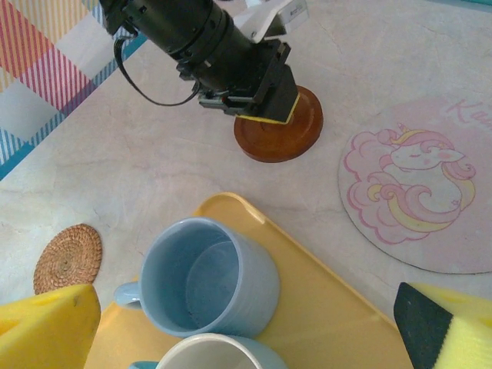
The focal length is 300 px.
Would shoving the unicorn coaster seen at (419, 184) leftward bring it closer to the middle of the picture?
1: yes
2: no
1

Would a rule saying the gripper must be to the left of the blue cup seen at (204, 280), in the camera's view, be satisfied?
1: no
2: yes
1

